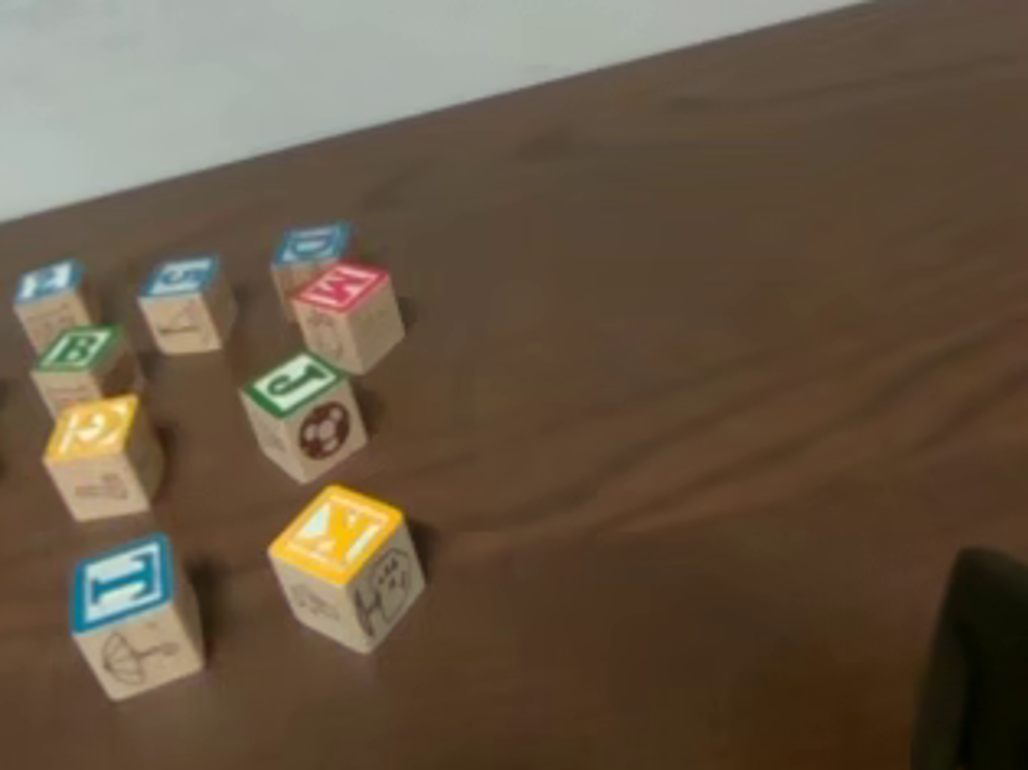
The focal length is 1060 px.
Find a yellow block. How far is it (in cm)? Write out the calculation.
Pixel: (341, 530)
Edges: (303, 569), (372, 499)
Span in the image = sqrt((372 - 303)**2 + (569 - 499)**2) = 98 px
True span ~ 2.8 cm
Depth = focal length * true span / span in the image = 1060 * 2.8 / 98 = 30.3 cm
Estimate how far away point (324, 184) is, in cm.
57.1
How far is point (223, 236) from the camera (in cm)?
55.0
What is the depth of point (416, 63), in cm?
61.3
